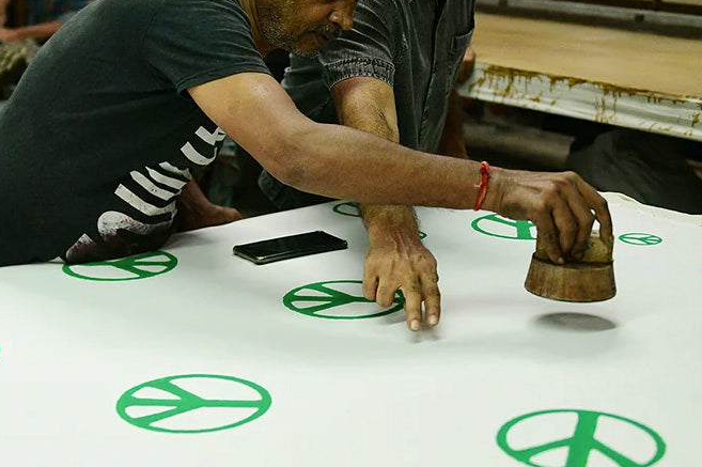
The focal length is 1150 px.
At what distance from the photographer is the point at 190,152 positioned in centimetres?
163

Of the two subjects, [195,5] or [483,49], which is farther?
[483,49]

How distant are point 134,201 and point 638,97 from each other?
125 cm

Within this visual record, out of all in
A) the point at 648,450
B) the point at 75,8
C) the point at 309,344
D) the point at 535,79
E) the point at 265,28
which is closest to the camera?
the point at 648,450

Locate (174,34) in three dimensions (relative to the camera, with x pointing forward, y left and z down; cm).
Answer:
(146, 23, -26)

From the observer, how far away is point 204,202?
2035 millimetres

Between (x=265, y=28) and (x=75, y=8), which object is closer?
(x=265, y=28)

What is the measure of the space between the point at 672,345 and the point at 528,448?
1.14ft

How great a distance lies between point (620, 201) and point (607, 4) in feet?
4.76

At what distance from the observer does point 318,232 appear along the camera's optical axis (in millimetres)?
1770

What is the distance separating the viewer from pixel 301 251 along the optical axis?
66.6 inches

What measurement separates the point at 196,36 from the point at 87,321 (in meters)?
0.38

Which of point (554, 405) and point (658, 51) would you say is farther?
point (658, 51)

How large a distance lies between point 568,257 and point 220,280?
481mm

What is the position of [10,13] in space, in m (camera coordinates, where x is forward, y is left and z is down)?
(4.01, 1.21, -0.78)

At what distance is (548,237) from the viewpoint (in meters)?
1.37

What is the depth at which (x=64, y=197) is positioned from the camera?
1638mm

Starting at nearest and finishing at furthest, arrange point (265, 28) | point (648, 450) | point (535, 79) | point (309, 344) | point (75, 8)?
1. point (648, 450)
2. point (309, 344)
3. point (265, 28)
4. point (535, 79)
5. point (75, 8)

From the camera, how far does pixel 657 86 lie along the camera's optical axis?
248 cm

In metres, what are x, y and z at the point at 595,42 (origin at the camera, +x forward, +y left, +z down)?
(3.06, -0.65, -0.51)

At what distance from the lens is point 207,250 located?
67.3 inches

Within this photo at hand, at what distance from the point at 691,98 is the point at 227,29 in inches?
49.6

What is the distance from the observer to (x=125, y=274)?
5.25 feet
